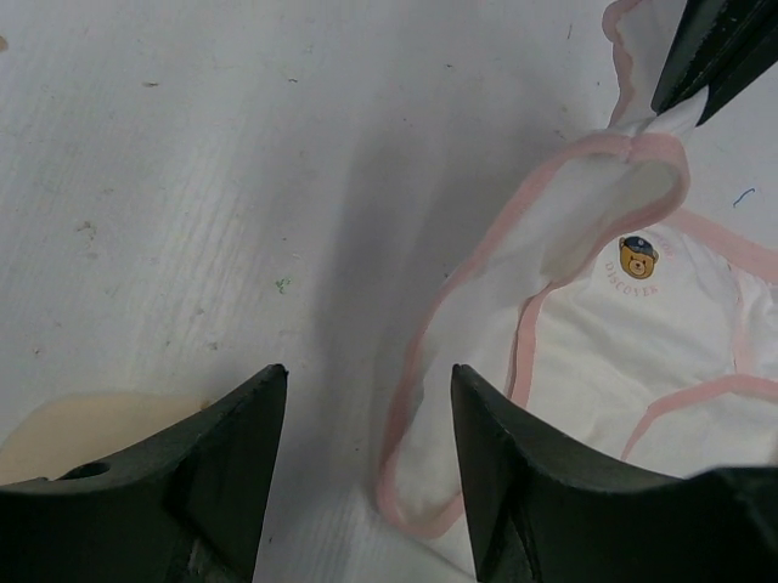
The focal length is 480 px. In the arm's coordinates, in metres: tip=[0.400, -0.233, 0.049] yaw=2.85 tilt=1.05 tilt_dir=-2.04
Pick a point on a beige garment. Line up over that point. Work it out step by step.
Beige garment: at (77, 430)
Spot straight below the gripper: (345, 375)
Offset right in the picture ~ -0.088 m
Offset up in the picture ~ -0.019 m
Picture right, in the arm's axes = (cos(yaw), sin(yaw)) = (cos(2.85), sin(2.85)) = (-0.958, 0.287)
Picture up, in the arm's axes = (-sin(yaw), cos(yaw)) = (-0.287, -0.958)
Move = offset right * picture right + offset up * picture up = -0.088 * (-0.958, 0.287) + (-0.019) * (-0.287, -0.958) = (0.090, -0.007) m
New position = tip + move = (0.400, -0.233) + (0.090, -0.007) = (0.490, -0.240) m
Distance to move = sqrt(0.090**2 + (-0.007)**2) = 0.090 m
Lined up already (within 0.02 m)? 0.090 >= 0.02, so no
